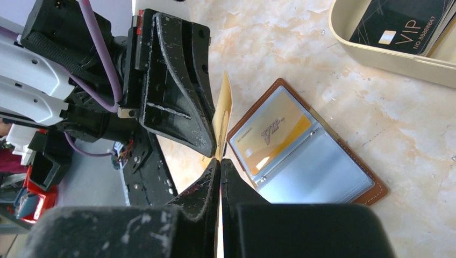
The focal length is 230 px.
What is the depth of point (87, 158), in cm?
66.9
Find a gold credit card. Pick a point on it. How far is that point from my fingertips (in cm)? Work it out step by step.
Where the fingertips would meet: pixel (221, 162), depth: about 14.9 cm
Gold credit card: pixel (277, 123), depth: about 25.1 cm
Ahead = object depth - fingertip depth = 25.1 - 14.9 = 10.2 cm
Right of the fingertips: about 5.8 cm
Down from the fingertips: about -2.8 cm
Total distance = sqrt(ahead^2 + right^2 + down^2) = sqrt(10.2^2 + 5.8^2 + (-2.8)^2) = 12.1 cm
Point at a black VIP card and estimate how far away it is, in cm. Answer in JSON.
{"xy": [398, 24], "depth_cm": 17.9}
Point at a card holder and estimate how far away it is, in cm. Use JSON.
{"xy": [303, 167], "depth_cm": 22.2}
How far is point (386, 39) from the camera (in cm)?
18.2
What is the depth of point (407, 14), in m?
0.177
